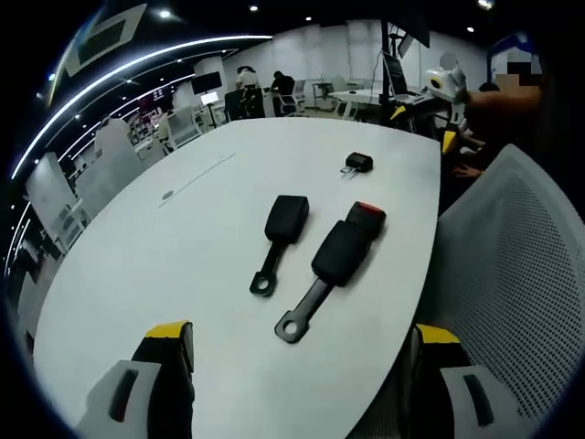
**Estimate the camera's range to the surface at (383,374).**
14.0 cm.

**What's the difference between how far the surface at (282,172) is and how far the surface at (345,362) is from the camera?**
26.3 cm.

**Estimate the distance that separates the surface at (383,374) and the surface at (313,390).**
7.0 cm.

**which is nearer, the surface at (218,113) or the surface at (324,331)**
The surface at (324,331).

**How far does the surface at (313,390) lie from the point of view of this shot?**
14.1 cm.

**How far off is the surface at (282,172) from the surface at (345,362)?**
38.2 cm.

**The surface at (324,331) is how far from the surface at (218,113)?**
380.7 cm.

